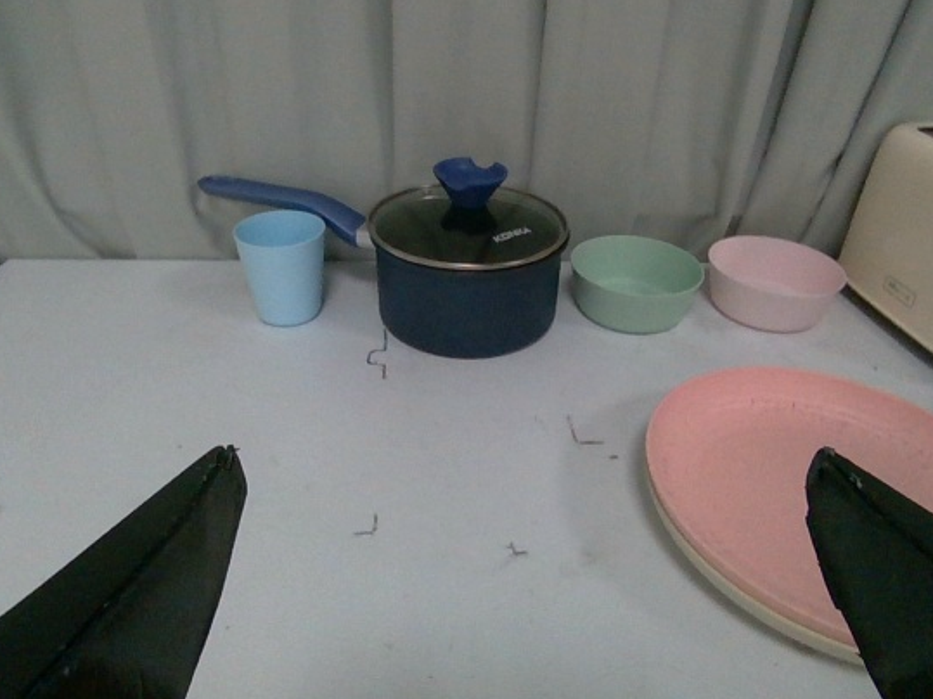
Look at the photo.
With the gripper as reference, the pink plate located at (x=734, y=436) sits to the right.
The fingertips would draw level with the pink plate after a forward move of 28.8 centimetres.
